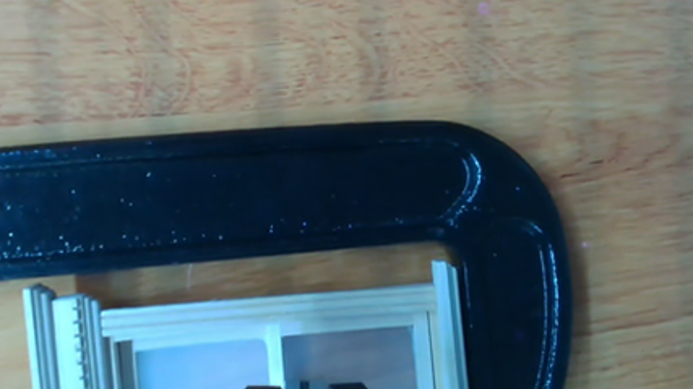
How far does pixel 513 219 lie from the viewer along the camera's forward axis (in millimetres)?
272

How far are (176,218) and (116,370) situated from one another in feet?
0.189

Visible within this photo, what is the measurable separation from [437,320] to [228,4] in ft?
0.461

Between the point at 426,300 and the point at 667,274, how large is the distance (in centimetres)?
10.1

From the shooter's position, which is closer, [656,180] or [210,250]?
[210,250]

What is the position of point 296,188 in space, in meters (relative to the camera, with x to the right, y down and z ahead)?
(-0.018, -0.002, 0.264)

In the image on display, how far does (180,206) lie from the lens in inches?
10.23

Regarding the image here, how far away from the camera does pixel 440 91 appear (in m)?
0.282

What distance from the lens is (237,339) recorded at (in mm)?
266

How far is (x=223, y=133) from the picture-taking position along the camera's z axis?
262mm

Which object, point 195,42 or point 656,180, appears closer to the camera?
point 195,42

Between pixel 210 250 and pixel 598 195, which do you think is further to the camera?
pixel 598 195

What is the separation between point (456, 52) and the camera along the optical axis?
0.282m

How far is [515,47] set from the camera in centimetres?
28.5

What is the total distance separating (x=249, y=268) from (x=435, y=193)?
75mm

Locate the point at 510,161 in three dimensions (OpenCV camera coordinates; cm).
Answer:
(6.0, -1.2, 27.3)

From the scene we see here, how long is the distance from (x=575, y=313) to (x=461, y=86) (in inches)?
3.89

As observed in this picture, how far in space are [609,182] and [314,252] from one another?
12.0 centimetres

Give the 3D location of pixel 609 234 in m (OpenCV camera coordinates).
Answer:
(0.102, 0.016, 0.291)

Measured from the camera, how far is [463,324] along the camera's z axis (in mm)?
266

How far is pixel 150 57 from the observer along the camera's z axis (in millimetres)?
268
